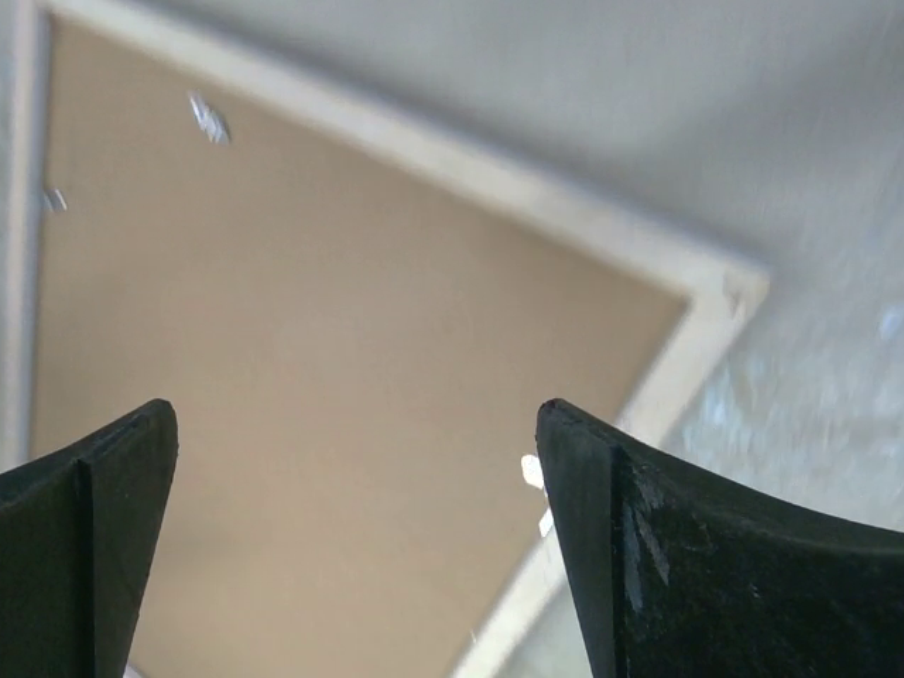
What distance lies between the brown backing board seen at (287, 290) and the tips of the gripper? 14.1 centimetres.
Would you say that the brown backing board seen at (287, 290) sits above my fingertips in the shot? Yes.
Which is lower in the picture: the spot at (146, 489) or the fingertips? The spot at (146, 489).
